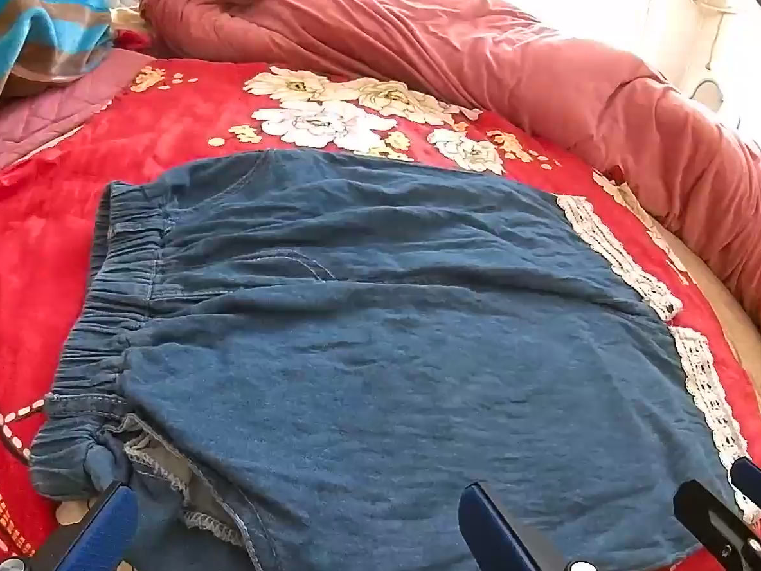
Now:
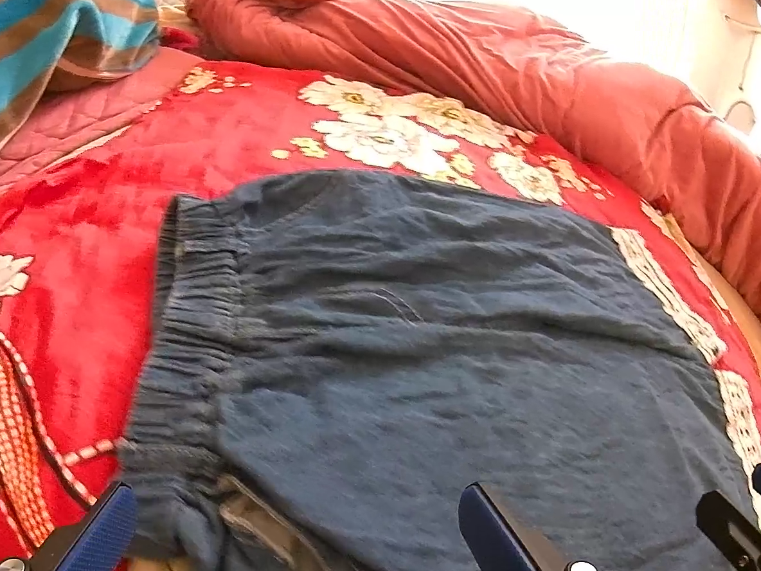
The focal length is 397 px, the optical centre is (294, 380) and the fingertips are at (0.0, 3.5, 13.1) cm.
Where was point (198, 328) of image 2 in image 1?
[118, 295]
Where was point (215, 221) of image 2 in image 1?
[144, 204]
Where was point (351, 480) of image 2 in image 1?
[246, 416]
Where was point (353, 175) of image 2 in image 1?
[278, 154]
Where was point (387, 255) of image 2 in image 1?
[302, 222]
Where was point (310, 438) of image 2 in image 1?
[210, 381]
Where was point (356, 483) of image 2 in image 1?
[251, 419]
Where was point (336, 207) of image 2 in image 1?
[260, 184]
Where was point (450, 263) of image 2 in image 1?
[368, 226]
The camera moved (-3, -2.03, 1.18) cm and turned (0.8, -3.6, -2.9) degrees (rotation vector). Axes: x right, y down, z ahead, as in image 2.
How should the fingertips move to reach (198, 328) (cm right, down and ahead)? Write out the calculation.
Match in image 1: (118, 295)
Lens distortion: too large to triangulate
Depth ≈ 17.4 cm
Right of the camera ≈ -4.3 cm
Down from the camera ≈ -2.4 cm
Offset = (right, down, depth) - fingertips = (-4.3, -2.4, 17.4) - (0.0, 3.5, 13.1) = (-4.3, -5.9, 4.3) cm
Between the fingers? no
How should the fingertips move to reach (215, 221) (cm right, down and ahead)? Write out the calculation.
Match in image 1: (144, 204)
Lens distortion: too large to triangulate
Depth ≈ 22.3 cm
Right of the camera ≈ -4.8 cm
Down from the camera ≈ -9.6 cm
Offset = (right, down, depth) - fingertips = (-4.8, -9.6, 22.3) - (0.0, 3.5, 13.1) = (-4.8, -13.1, 9.2) cm
Between the fingers? no
